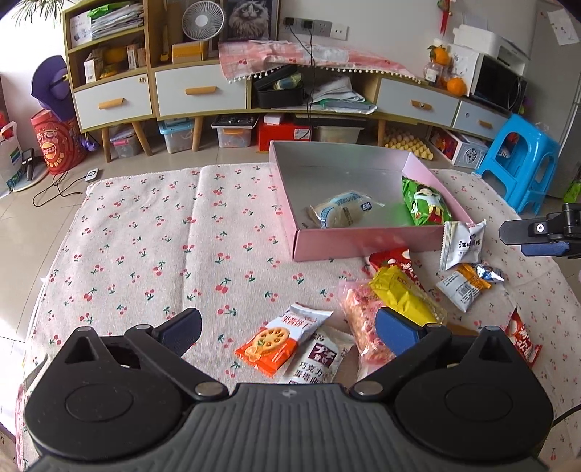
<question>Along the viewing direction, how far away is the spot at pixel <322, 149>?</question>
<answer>About 40.6 cm from the camera.</answer>
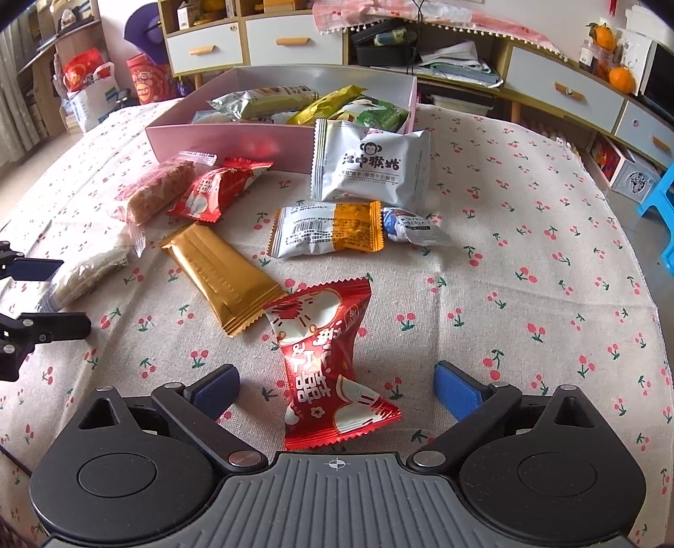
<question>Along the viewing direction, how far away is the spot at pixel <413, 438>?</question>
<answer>About 13.5 cm from the camera.</answer>
